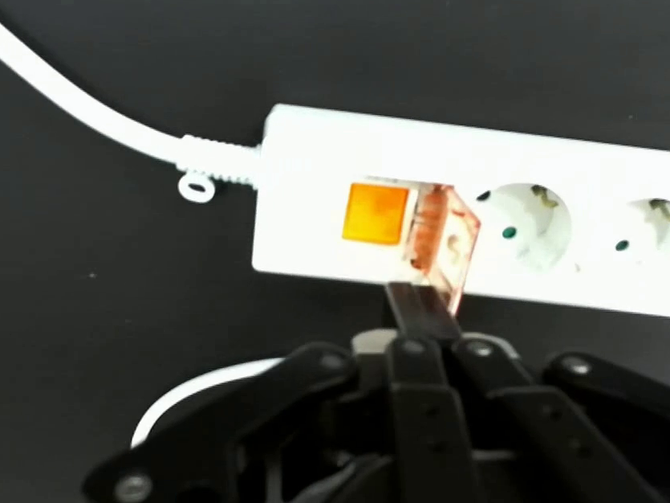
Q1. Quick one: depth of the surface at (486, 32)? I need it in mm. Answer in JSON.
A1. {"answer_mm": 205}

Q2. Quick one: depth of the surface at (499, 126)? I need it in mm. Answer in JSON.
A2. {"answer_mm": 221}

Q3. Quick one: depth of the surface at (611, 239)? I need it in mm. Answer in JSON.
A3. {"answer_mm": 215}

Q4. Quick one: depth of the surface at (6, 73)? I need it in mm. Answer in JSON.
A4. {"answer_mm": 206}

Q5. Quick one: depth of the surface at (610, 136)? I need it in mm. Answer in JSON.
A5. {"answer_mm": 224}

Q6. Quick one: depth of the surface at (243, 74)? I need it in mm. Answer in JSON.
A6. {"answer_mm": 209}

